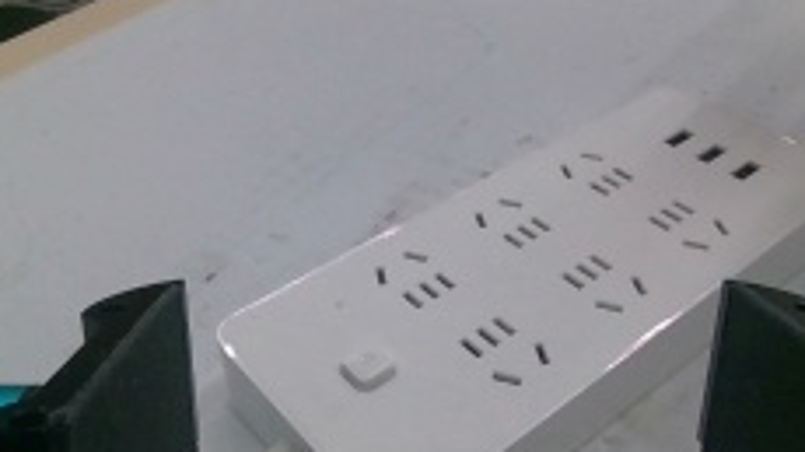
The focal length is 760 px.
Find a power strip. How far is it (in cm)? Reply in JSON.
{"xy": [456, 352], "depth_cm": 21.2}
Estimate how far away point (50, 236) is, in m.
0.304
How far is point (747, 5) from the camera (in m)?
0.431
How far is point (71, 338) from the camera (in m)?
0.263
